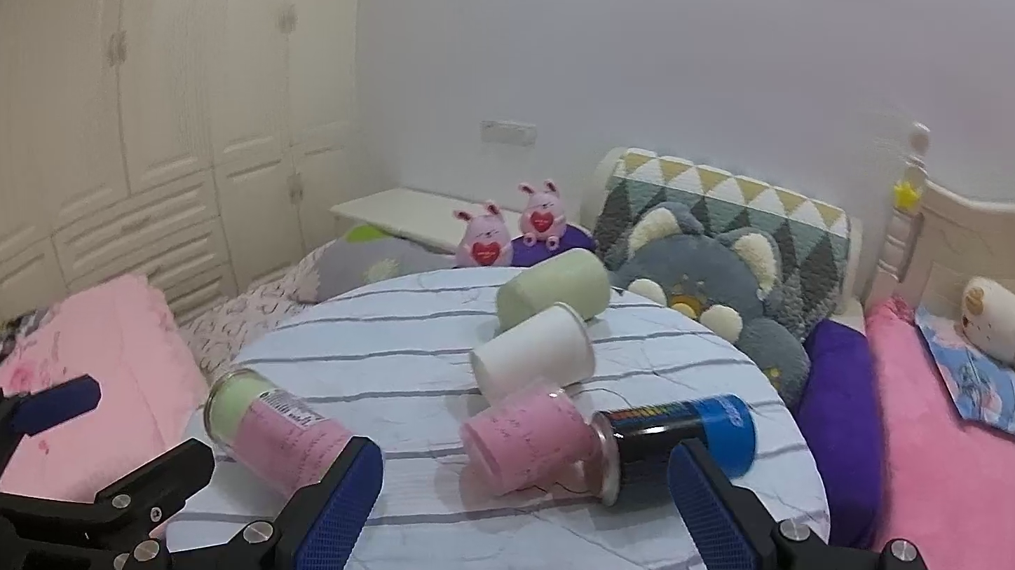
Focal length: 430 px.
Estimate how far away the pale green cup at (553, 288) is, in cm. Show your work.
Real size ≈ 12.0 cm
Opposite edges: (496, 296), (609, 281)
Size in pixels = √((609 − 496)² + (296 − 281)²) = 114 px
Depth = focal length × real size / size in pixels = 430 × 12.0 / 114 = 45.3 cm
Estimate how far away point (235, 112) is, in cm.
137.1
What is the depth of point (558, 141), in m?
1.374
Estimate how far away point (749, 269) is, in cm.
87.6
